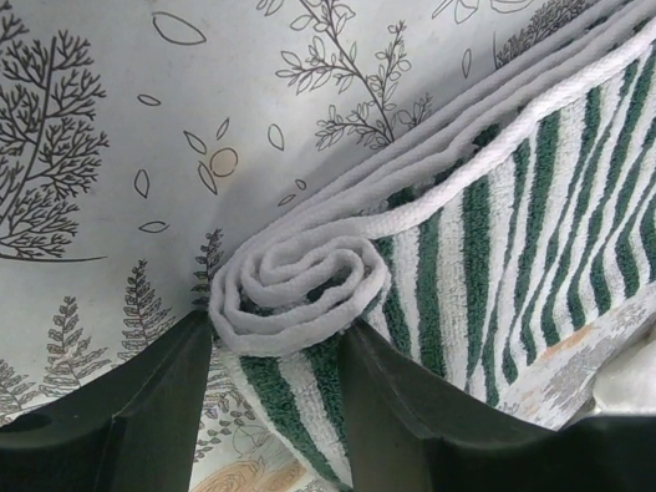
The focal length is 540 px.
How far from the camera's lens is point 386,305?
0.163 metres

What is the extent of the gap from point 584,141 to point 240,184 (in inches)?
4.60

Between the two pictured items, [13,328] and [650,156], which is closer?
[13,328]

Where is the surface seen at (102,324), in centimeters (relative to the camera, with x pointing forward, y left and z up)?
(12.6, 5.5, -1.9)

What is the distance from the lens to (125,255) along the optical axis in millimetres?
118

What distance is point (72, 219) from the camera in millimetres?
104

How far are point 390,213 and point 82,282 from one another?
0.080 metres

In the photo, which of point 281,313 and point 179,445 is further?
point 281,313

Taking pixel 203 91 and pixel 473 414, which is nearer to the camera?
pixel 473 414

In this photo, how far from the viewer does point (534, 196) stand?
0.592 feet

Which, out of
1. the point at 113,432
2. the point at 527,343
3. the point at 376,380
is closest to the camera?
the point at 113,432

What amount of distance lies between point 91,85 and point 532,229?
0.155m

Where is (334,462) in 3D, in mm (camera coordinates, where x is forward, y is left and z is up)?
(181, -2, -73)

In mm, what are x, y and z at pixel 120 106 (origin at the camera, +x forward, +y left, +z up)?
(97, 39, 26)

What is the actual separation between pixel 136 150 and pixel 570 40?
0.456 feet

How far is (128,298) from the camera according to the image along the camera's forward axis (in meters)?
0.126

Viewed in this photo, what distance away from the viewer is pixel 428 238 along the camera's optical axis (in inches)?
6.29

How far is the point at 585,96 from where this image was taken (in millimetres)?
162

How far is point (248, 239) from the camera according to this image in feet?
0.459

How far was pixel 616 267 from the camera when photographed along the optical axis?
0.272m

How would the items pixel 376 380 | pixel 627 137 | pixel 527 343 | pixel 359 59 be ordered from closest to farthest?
pixel 376 380, pixel 359 59, pixel 627 137, pixel 527 343

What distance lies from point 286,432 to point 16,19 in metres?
0.136

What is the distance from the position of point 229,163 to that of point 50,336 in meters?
0.058
